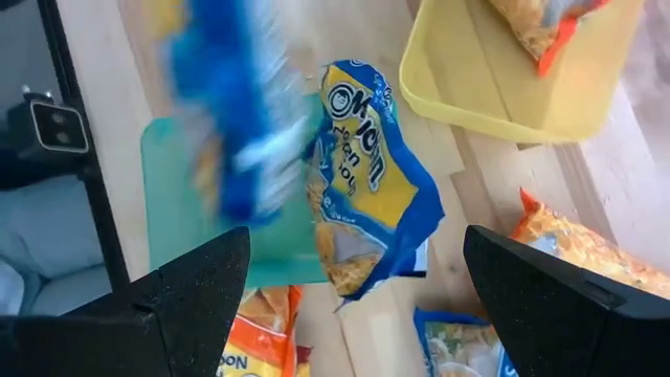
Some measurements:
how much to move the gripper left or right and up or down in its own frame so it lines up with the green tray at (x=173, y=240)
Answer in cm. The sideways and vertical offset from the gripper's axis to the green tray at (x=173, y=240) is 15.7 centimetres to the left and 9.9 centimetres down.
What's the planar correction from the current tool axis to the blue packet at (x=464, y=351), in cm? The gripper should go 8.4 centimetres to the right and 13.9 centimetres down.
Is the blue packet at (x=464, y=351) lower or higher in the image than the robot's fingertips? The blue packet at (x=464, y=351) is lower in the image.
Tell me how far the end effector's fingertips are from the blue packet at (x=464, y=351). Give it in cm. 18.5 centimetres.
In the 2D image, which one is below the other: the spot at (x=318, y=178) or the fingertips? In the 2D image, the fingertips are below the spot at (x=318, y=178).
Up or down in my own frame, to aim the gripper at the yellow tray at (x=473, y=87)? It's up in the gripper's frame.
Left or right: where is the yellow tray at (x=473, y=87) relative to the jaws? right
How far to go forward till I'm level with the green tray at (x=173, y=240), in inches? It's 7.0 inches.
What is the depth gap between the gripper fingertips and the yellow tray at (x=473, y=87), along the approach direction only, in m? Still 0.190 metres.
